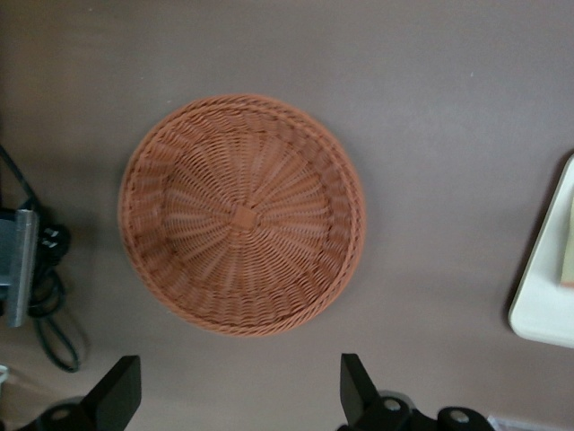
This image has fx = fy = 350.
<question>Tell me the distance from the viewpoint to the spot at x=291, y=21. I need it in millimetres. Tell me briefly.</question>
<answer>Approximately 412 mm.</answer>
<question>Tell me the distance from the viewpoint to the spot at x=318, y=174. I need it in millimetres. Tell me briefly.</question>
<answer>Approximately 433 mm.</answer>
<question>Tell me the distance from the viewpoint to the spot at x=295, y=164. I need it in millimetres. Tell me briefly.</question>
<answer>Approximately 435 mm.</answer>
